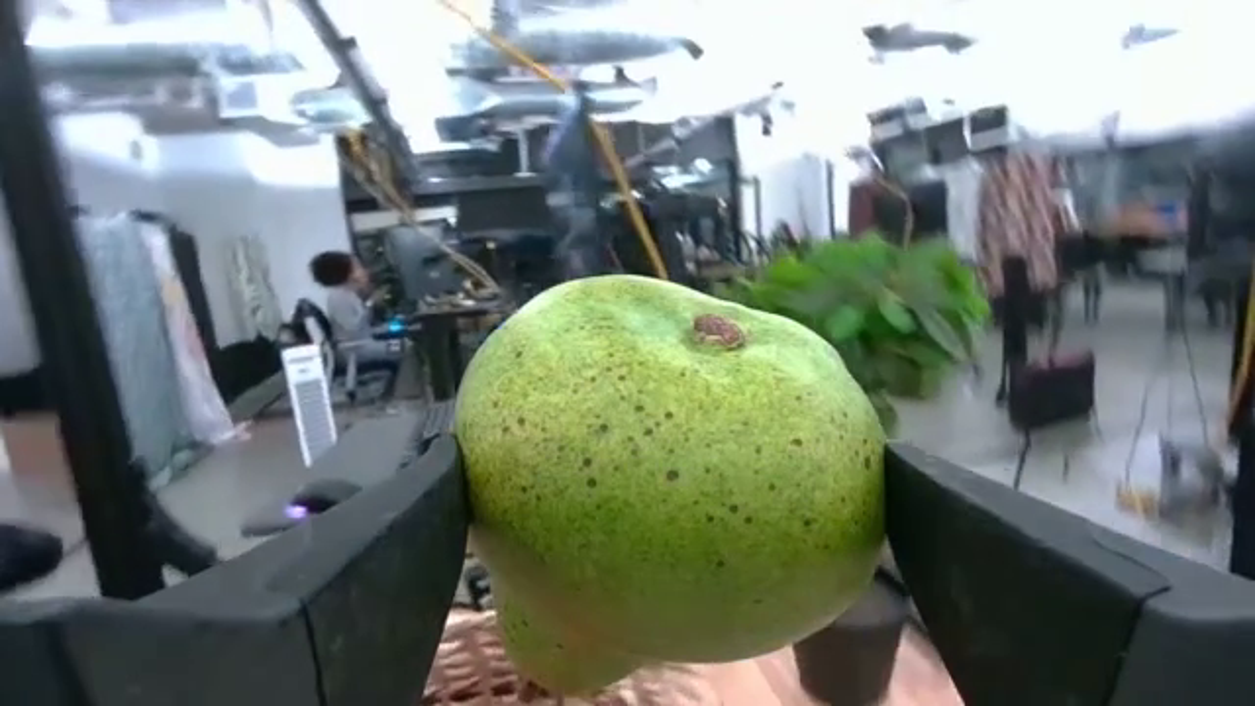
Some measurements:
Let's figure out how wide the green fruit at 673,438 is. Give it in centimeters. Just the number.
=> 6.5
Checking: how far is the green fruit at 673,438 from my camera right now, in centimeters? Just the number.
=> 8.9
